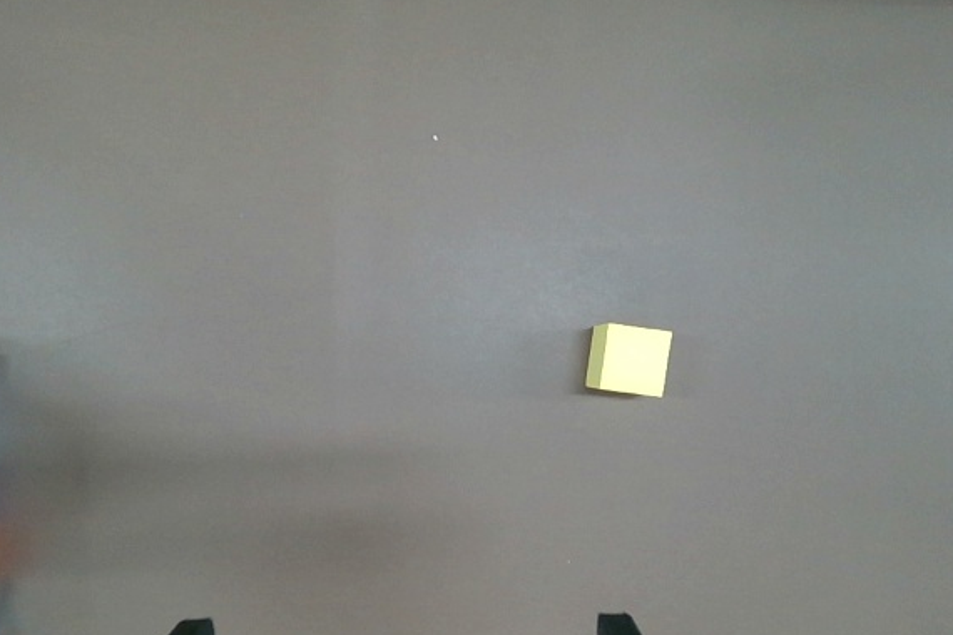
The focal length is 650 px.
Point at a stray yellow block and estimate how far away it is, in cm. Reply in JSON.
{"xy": [631, 356], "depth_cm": 59.6}
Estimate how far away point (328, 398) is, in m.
0.654
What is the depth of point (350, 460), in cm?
65.9
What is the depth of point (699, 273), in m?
0.650
